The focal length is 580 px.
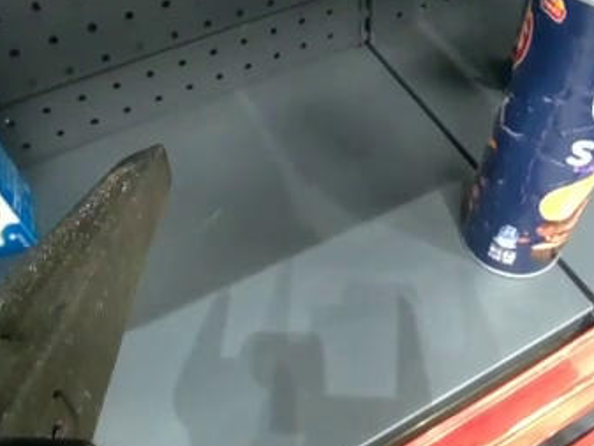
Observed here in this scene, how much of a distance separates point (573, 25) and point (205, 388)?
270mm

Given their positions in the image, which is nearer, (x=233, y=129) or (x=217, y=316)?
(x=217, y=316)

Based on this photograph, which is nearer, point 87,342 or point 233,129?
point 87,342

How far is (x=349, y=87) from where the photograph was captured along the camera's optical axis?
47.2 cm

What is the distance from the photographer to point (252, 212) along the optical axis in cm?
40.6

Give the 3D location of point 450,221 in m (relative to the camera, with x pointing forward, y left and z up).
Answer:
(0.392, -0.107, 0.001)

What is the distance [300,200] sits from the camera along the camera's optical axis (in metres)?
0.409

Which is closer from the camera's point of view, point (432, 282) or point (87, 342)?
point (87, 342)

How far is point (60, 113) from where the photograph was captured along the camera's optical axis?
43.8 centimetres

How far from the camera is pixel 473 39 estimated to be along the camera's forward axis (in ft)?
1.621

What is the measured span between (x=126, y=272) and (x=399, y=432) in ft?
0.829

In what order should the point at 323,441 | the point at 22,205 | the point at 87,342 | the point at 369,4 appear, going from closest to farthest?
the point at 87,342
the point at 323,441
the point at 22,205
the point at 369,4

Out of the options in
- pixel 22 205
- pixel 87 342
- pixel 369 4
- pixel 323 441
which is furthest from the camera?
pixel 369 4

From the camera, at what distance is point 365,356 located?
1.127 feet

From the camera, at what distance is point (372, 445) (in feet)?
1.039

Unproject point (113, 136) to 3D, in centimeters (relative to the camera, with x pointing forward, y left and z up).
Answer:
(45.7, 14.1, 6.7)

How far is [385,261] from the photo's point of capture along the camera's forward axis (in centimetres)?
37.7

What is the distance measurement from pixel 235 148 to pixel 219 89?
63 mm

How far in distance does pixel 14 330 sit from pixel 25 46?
378mm

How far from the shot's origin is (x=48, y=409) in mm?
80

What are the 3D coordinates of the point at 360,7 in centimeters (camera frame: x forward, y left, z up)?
(48.7, -5.5, 18.5)

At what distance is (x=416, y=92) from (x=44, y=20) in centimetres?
27.7

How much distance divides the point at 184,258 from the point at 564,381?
25.7cm
